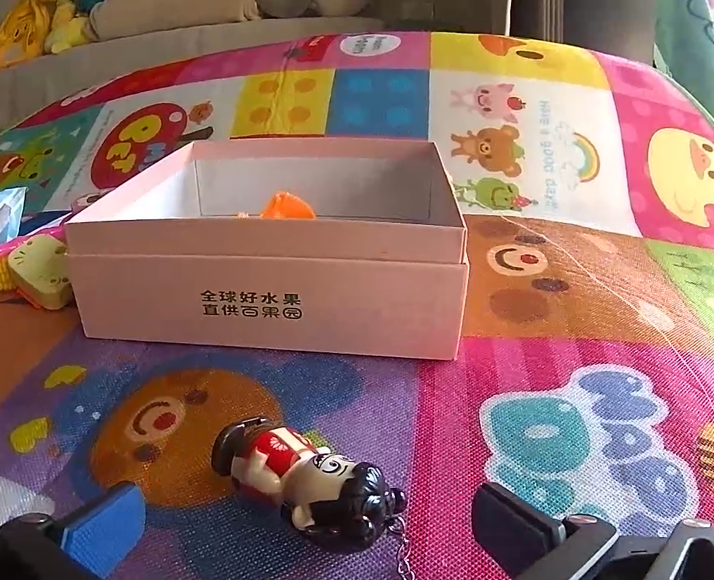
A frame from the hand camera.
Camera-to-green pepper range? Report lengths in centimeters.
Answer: I don't see any green pepper in this image.
What distance is there between point [33, 55] and point [318, 234]? Report lengths in centimeters.
Answer: The distance is about 161.4 cm.
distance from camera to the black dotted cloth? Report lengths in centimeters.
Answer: I don't see a black dotted cloth.
